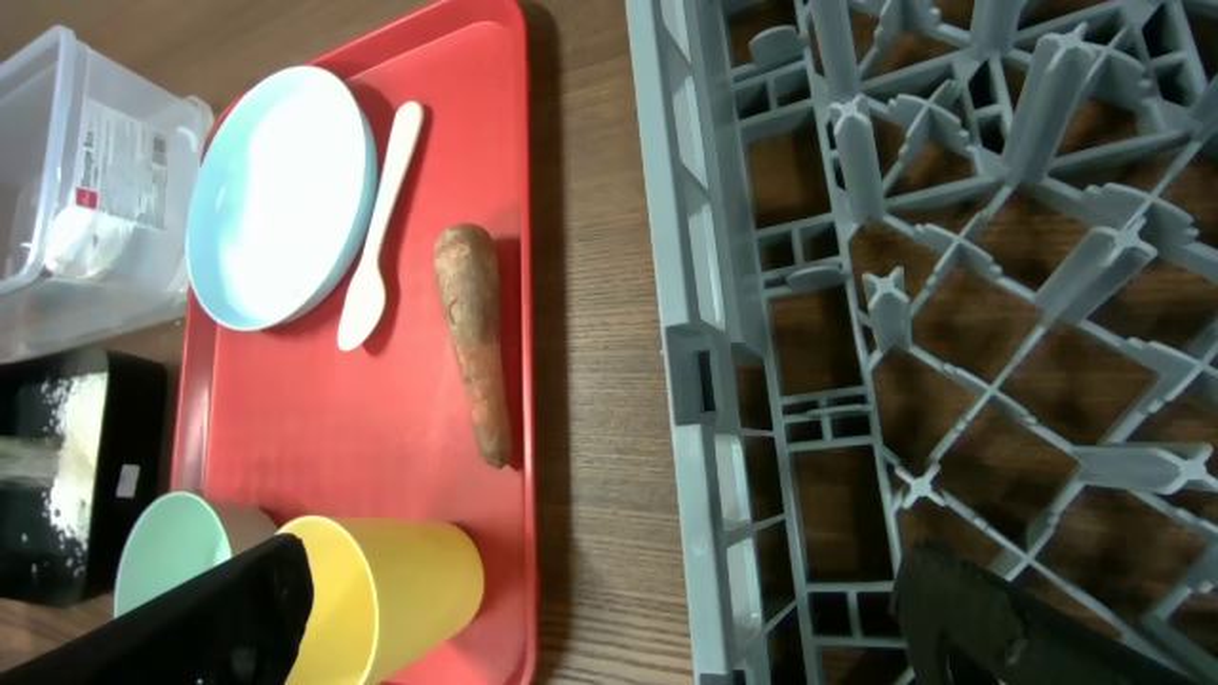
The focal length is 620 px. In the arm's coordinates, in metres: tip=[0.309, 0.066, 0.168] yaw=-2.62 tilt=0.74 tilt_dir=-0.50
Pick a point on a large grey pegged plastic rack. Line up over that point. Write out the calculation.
Large grey pegged plastic rack: pixel (716, 103)
Spot straight below the gripper: (762, 511)
Gap right in the picture: about -0.015 m
Gap up in the picture: about 0.160 m
Picture right, in the arm's axes = (cos(yaw), sin(yaw)) = (cos(-2.62), sin(-2.62)) = (-0.867, -0.498)
Picture up, in the arm's axes = (-sin(yaw), cos(yaw)) = (0.498, -0.867)
Move = gap right * picture right + gap up * picture up = -0.015 * (-0.867, -0.498) + 0.160 * (0.498, -0.867) = (0.093, -0.131) m
New position = tip + move = (0.309, 0.066) + (0.093, -0.131) = (0.402, -0.065) m
Distance to move = sqrt(0.093^2 + (-0.131)^2) = 0.161 m
Already lined up (within 0.02 m)? 0.161 >= 0.02, so no
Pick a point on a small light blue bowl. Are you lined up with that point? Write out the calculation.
Small light blue bowl: pixel (286, 189)
Spot straight below the gripper: (762, 511)
Gap right in the picture: about -0.335 m
Gap up in the picture: about 0.200 m
Picture right, in the arm's axes = (cos(yaw), sin(yaw)) = (cos(-2.62), sin(-2.62)) = (-0.867, -0.498)
Picture up, in the arm's axes = (-sin(yaw), cos(yaw)) = (0.498, -0.867)
Move = gap right * picture right + gap up * picture up = -0.335 * (-0.867, -0.498) + 0.200 * (0.498, -0.867) = (0.390, -0.007) m
New position = tip + move = (0.309, 0.066) + (0.390, -0.007) = (0.699, 0.059) m
Distance to move = sqrt(0.390^2 + (-0.007)^2) = 0.390 m
Lined up (within 0.02 m)? 0.390 >= 0.02, so no
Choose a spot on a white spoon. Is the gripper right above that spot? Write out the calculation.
White spoon: pixel (366, 293)
Spot straight below the gripper: (762, 511)
Gap right in the picture: about -0.240 m
Gap up in the picture: about 0.112 m
Picture right, in the arm's axes = (cos(yaw), sin(yaw)) = (cos(-2.62), sin(-2.62)) = (-0.867, -0.498)
Picture up, in the arm's axes = (-sin(yaw), cos(yaw)) = (0.498, -0.867)
Move = gap right * picture right + gap up * picture up = -0.240 * (-0.867, -0.498) + 0.112 * (0.498, -0.867) = (0.264, 0.022) m
New position = tip + move = (0.309, 0.066) + (0.264, 0.022) = (0.573, 0.088) m
Distance to move = sqrt(0.264^2 + 0.022^2) = 0.265 m
Lined up (within 0.02 m)? 0.265 >= 0.02, so no
